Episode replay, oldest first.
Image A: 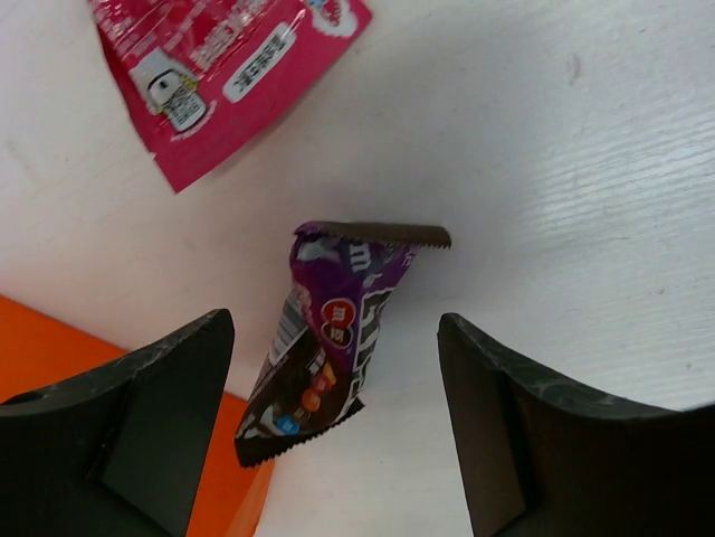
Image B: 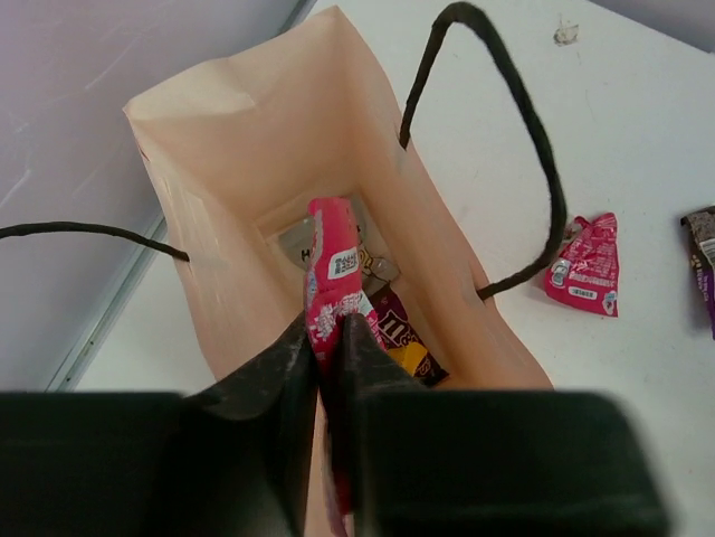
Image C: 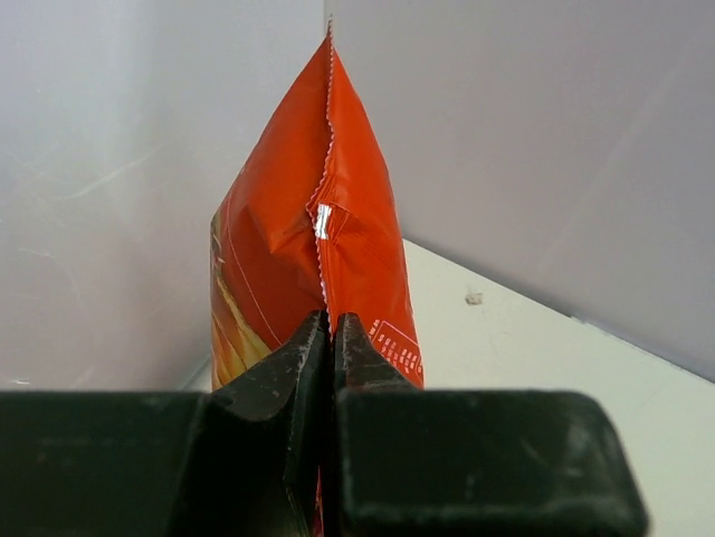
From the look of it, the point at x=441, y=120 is 569 millimeters from the camera.
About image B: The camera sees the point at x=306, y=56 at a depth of 212 millimeters.
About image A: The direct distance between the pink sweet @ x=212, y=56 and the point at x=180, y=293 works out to 116 millimeters.
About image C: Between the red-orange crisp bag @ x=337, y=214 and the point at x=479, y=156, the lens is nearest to the red-orange crisp bag @ x=337, y=214.
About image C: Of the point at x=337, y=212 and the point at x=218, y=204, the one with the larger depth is the point at x=218, y=204.
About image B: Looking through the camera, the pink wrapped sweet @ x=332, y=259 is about 132 millimeters away.
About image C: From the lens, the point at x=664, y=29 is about 387 millimeters away.
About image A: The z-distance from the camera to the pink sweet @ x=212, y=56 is 149 millimeters.
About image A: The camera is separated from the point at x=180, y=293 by 219 millimeters.
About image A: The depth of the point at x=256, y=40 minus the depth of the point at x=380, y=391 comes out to -63 millimeters.
